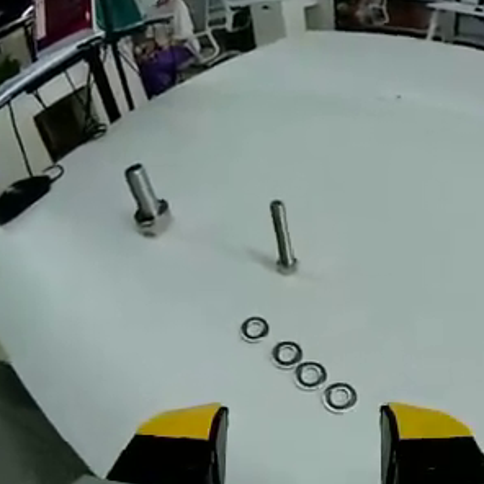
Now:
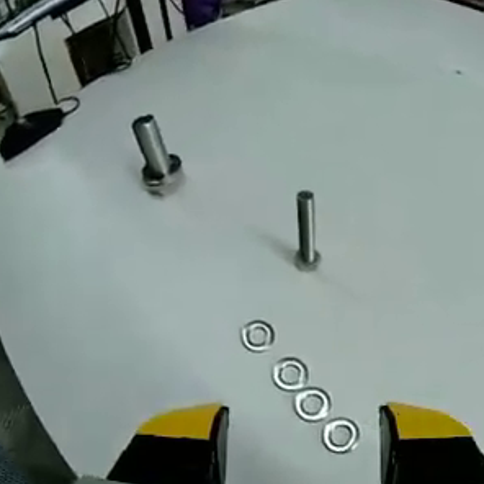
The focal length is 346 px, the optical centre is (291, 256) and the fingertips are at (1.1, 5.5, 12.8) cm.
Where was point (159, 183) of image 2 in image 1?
[151, 224]
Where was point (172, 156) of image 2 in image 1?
[160, 200]
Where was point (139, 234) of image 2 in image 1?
[136, 271]
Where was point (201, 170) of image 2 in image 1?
[185, 210]
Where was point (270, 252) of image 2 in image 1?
[253, 264]
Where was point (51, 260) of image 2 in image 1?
[59, 301]
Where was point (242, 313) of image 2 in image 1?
[237, 315]
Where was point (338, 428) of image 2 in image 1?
[335, 392]
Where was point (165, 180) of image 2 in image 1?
[156, 221]
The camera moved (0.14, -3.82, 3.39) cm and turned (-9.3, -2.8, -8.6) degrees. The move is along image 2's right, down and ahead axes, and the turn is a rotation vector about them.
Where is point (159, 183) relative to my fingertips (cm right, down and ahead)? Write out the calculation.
In image 1: (151, 224)
Lens distortion: large, but it has little effect on this depth
With the camera's turn undone = (151, 224) rotated by (9.3, 2.8, 8.6) degrees = (177, 147)
Shift in y = 147 − 183 = -36 px
Pixels from centre = 147 − 256 = -109 px
Depth = (focal length × move down − pixels from centre × move ahead) / shift = (346 × (-3.82) − (-109) × 3.39) / (-36) = (-1321.72 − (-369.51)) / (-36) = -952.21 / (-36) = 26.5 cm
Right of the camera ≈ -10.8 cm
Down from the camera ≈ -5.9 cm
Offset = (right, down, depth) − fingertips = (-10.8, -5.9, 26.5) − (1.1, 5.5, 12.8) = (-11.9, -11.4, 13.7) cm
Between the fingers? no
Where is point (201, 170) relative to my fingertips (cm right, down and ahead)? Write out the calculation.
In image 1: (185, 210)
Lens distortion: small
With the camera's turn undone = (185, 210) rotated by (9.3, 2.8, 8.6) degrees = (212, 138)
Shift in y = 138 − 170 = -32 px
Pixels from centre = 138 − 256 = -118 px
Depth = (focal length × move down − pixels from centre × move ahead) / shift = (346 × (-3.82) − (-118) × 3.39) / (-32) = (-1321.72 − (-400.02)) / (-32) = -921.7 / (-32) = 28.8 cm
Right of the camera ≈ -7.8 cm
Down from the camera ≈ -7.5 cm
Offset = (right, down, depth) − fingertips = (-7.8, -7.5, 28.8) − (1.1, 5.5, 12.8) = (-8.9, -13.0, 16.0) cm
Between the fingers? no
